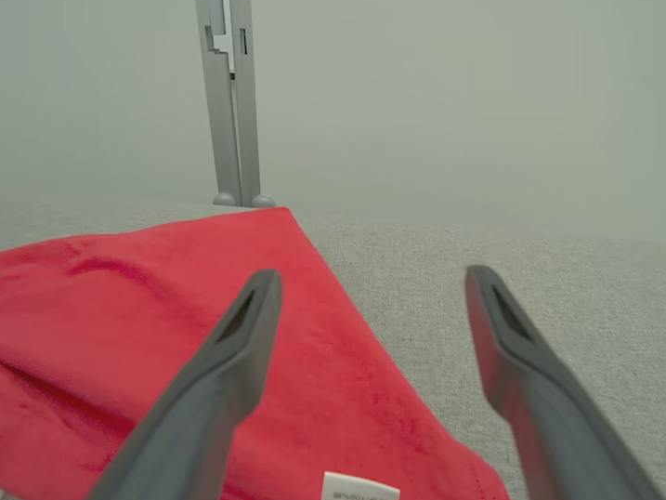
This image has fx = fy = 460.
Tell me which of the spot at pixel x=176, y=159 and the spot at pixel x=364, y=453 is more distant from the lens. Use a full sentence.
Looking at the spot at pixel x=176, y=159 and the spot at pixel x=364, y=453, the one further back is the spot at pixel x=176, y=159.
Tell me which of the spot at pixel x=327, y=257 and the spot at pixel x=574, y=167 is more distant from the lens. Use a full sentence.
Looking at the spot at pixel x=327, y=257 and the spot at pixel x=574, y=167, the one further back is the spot at pixel x=574, y=167.
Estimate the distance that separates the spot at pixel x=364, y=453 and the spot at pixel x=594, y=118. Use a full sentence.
The real-world distance between the spot at pixel x=364, y=453 and the spot at pixel x=594, y=118 is approximately 0.689 m.
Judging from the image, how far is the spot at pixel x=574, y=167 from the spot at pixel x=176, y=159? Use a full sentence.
distance from the spot at pixel x=574, y=167 to the spot at pixel x=176, y=159 is roughly 0.657 m
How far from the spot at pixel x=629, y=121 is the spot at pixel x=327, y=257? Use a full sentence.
The real-world distance between the spot at pixel x=327, y=257 and the spot at pixel x=629, y=121 is approximately 0.596 m.
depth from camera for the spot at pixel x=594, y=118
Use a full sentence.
The estimated depth of the spot at pixel x=594, y=118 from the camera is 0.684 m.
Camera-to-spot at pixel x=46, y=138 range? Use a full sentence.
The scene depth at the spot at pixel x=46, y=138 is 0.777 m.
